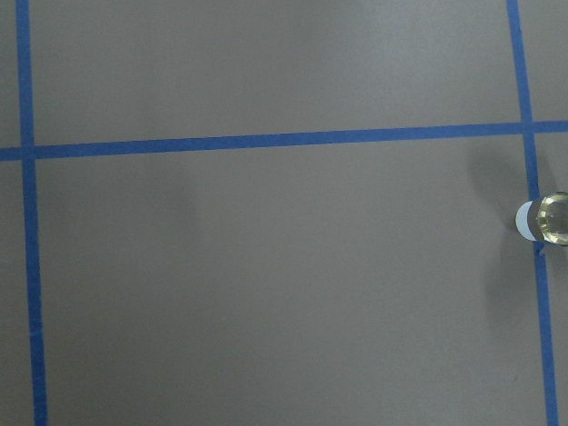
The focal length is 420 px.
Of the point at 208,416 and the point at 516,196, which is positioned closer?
the point at 208,416

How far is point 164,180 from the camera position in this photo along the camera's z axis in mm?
332

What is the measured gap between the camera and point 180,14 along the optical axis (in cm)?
33.8

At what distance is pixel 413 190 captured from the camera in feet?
1.14

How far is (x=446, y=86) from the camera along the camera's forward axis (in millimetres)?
351

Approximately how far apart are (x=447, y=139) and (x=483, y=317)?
5.89 inches

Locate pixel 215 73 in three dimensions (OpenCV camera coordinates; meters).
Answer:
(-0.055, -0.112, 0.338)

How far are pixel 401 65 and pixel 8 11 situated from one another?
315 millimetres

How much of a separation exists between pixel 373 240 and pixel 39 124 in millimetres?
278

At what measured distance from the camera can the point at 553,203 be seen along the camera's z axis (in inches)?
12.51

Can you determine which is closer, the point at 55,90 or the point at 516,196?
the point at 55,90

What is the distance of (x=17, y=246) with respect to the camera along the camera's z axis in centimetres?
32.3

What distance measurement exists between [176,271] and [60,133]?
140 mm

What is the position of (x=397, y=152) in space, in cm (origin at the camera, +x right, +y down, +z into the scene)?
(9.3, -5.0, 34.6)

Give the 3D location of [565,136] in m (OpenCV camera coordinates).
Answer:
(0.239, -0.065, 0.357)

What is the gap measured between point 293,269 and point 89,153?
0.18m

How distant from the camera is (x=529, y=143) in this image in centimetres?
35.4

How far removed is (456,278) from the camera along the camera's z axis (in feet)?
1.13

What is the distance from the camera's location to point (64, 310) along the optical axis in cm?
32.4

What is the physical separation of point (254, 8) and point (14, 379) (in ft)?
1.13
